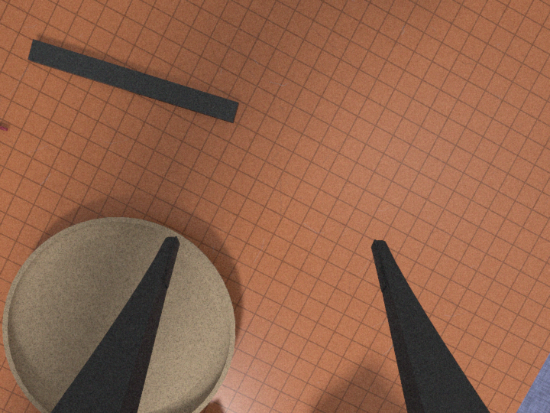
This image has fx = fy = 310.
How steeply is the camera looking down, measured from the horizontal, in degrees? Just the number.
87
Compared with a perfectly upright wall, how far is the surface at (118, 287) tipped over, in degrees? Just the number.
90
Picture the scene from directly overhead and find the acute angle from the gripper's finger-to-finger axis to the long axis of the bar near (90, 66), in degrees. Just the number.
16
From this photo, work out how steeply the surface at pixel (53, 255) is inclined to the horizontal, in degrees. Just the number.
26
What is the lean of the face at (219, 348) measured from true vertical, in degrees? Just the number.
68
